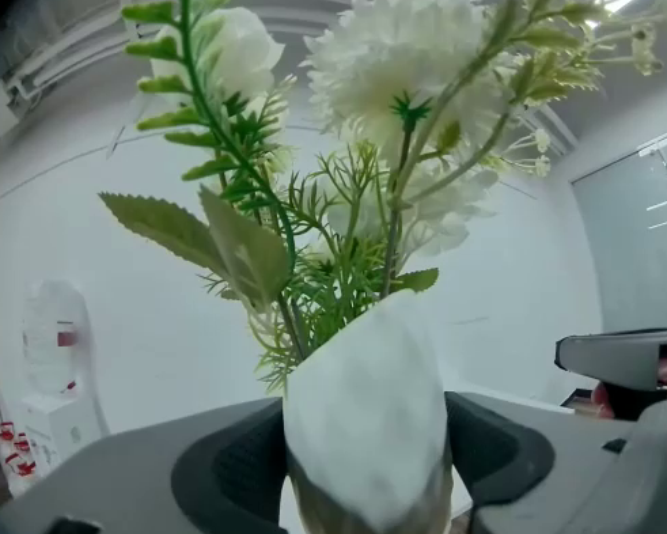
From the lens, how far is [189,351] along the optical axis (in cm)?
80.3

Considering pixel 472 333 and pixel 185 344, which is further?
pixel 472 333

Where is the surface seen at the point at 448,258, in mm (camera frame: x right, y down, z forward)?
(693, -63, 1117)

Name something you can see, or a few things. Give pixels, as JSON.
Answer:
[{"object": "white vase", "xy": [370, 451]}]

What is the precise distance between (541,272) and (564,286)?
1.828 feet

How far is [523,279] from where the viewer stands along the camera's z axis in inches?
47.68

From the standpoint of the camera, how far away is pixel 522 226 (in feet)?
4.48

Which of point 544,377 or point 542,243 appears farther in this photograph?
point 542,243

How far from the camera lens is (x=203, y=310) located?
858mm

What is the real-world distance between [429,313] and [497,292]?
2.048 feet

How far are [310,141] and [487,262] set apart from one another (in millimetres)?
1389

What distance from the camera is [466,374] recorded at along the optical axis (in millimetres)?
941

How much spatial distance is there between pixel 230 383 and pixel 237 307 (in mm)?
335

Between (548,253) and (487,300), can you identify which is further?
(548,253)

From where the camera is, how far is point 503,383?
0.95 metres

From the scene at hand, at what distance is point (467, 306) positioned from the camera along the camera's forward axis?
1058 millimetres

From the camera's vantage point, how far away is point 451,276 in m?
1.09

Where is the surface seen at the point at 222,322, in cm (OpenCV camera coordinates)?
(-49.7, 23.3, 85.6)
